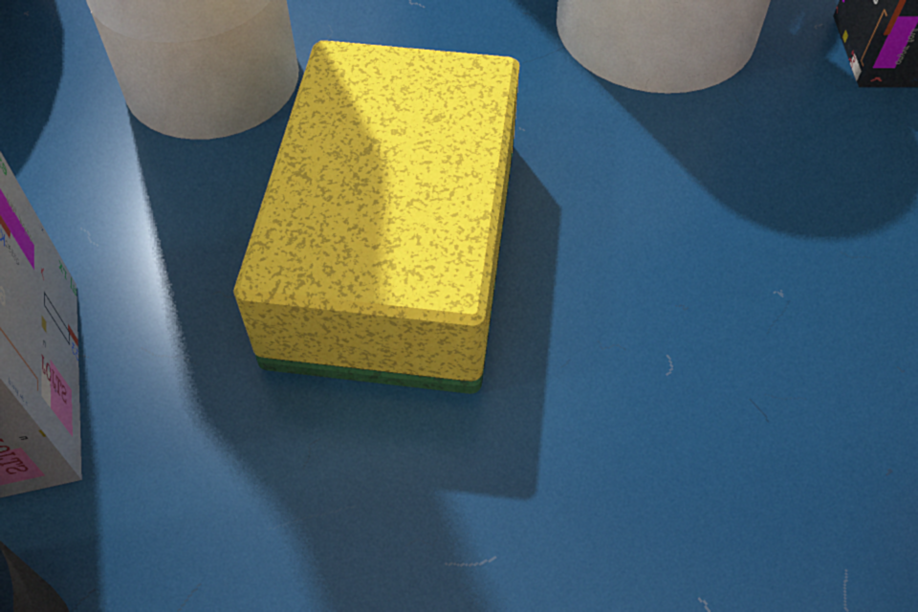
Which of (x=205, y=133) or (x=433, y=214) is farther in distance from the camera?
(x=205, y=133)

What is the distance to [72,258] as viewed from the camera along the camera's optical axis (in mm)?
281

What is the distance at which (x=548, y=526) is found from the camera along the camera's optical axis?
0.234m

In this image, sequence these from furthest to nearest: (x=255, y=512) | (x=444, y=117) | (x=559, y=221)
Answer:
(x=559, y=221) > (x=444, y=117) > (x=255, y=512)

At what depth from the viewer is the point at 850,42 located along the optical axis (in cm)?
32.9

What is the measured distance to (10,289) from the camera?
0.707ft

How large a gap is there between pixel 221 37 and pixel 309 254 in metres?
0.086

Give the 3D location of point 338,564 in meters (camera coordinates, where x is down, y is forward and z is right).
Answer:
(0.063, 0.228, -0.029)

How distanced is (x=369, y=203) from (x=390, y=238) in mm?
13

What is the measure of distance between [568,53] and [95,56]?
0.167 metres

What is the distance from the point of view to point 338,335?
0.780ft

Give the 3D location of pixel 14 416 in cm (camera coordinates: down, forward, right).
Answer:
(2.5, 21.0, -9.9)

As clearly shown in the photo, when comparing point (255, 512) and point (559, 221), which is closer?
point (255, 512)

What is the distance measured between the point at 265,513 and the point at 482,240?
88mm

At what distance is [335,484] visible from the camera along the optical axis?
240 millimetres

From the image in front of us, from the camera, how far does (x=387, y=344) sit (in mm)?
238

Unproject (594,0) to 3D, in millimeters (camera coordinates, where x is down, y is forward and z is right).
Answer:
(-99, 306, 44)

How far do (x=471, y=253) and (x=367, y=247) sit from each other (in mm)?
26

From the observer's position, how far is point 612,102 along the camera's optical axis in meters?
0.319

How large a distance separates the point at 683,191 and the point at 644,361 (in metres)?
0.065

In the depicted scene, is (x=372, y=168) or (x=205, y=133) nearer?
(x=372, y=168)

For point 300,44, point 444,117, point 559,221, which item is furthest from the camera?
point 300,44

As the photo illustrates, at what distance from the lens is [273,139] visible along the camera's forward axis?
0.309m
